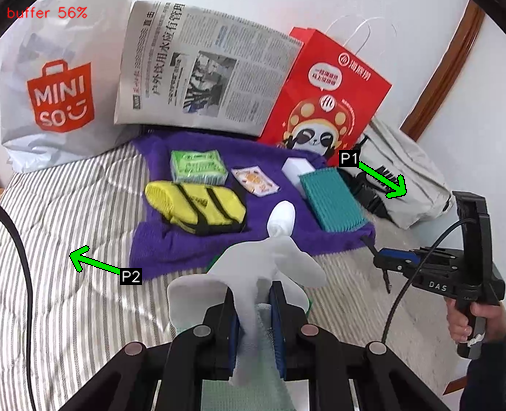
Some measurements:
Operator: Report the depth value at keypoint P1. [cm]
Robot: 45.1 cm.
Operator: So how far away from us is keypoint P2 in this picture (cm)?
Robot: 17.1 cm.
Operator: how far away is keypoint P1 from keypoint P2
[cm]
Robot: 62.4 cm.
